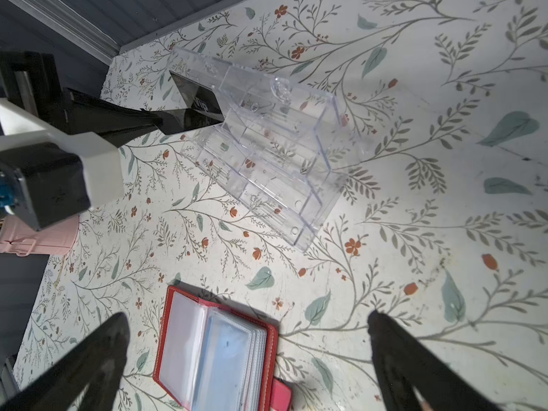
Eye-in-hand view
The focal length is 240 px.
1. On the wrist camera, does the arm need to shift up or down to be pointed dead at the bluish credit card? Answer in a sentence.
In the camera picture, the vertical way to aim at the bluish credit card is down.
2. In the direction the gripper is pointing, how far off is the bluish credit card? Answer in a sentence.
The forward offset of the bluish credit card from the gripper's fingertips along the gripper's pointing direction is 84 millimetres.
3. Would you say the bluish credit card is left or right of the gripper? Answer in a sentence.
The bluish credit card is positioned to the gripper's left.
